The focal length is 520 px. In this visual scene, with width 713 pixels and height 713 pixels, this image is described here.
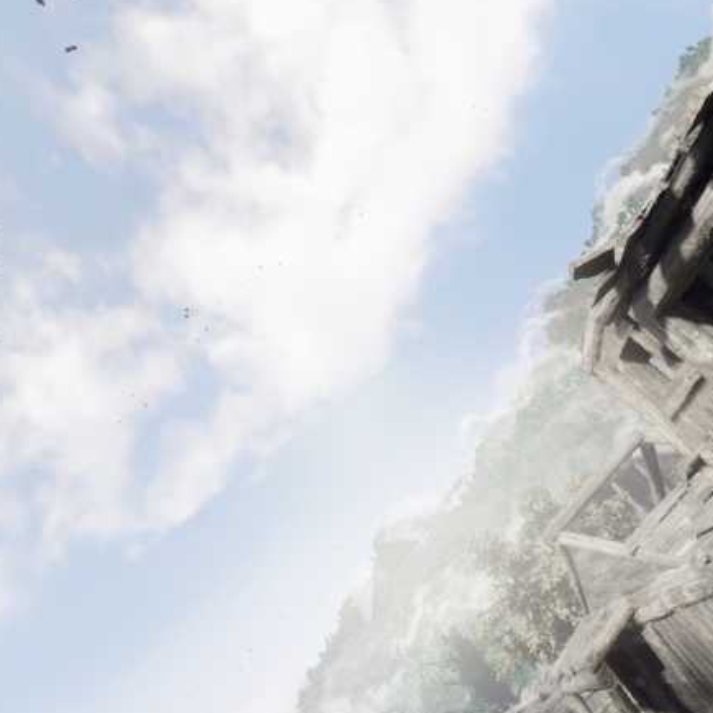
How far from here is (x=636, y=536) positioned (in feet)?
46.8

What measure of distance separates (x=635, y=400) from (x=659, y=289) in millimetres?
2926

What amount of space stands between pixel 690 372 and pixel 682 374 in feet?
0.56

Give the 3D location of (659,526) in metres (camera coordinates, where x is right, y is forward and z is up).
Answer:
(8.19, 14.10, -4.60)

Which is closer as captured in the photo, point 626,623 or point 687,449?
point 687,449

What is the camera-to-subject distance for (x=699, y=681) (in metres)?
14.4

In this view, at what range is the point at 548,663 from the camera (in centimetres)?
3672

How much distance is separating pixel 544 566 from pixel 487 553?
14.7ft

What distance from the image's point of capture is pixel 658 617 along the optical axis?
1452 centimetres

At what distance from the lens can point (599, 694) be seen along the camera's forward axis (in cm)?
2949

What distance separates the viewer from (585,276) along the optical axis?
816 centimetres

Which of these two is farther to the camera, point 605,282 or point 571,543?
point 571,543

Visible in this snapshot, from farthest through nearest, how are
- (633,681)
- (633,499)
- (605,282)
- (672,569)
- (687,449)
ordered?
(633,499) → (633,681) → (672,569) → (687,449) → (605,282)

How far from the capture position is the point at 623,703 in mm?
14370

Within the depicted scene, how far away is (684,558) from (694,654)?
369 cm

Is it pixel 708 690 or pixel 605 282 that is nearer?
pixel 605 282

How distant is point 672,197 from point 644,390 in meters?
4.11

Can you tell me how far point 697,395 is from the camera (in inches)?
349

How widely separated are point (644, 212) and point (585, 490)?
12.8m

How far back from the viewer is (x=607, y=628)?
610 inches

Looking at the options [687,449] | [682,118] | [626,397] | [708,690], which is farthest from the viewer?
[708,690]

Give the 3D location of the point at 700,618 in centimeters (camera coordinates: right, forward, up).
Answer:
(852, 1292, -649)

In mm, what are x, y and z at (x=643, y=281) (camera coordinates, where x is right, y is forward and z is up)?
(4858, 8848, 1267)
